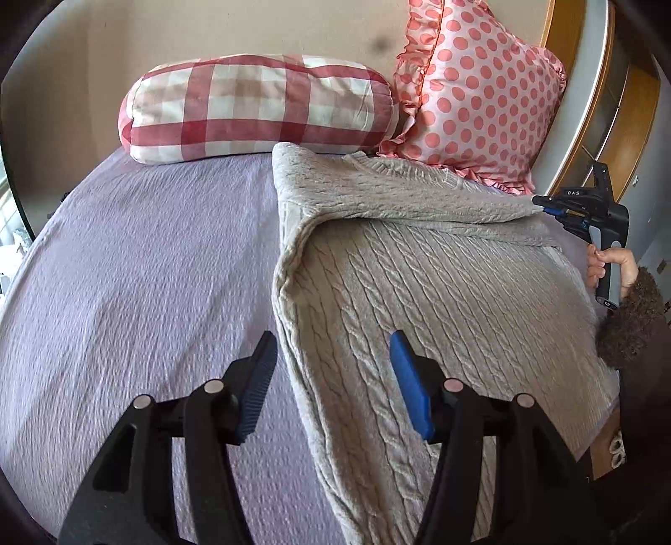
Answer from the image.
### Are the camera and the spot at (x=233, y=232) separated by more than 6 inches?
Yes.

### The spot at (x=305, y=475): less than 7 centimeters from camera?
No.

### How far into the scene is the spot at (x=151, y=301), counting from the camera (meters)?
0.154

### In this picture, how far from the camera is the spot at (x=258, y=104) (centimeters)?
26.7

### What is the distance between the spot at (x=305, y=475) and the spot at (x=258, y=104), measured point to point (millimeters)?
373

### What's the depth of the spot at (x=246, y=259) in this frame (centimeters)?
20.0

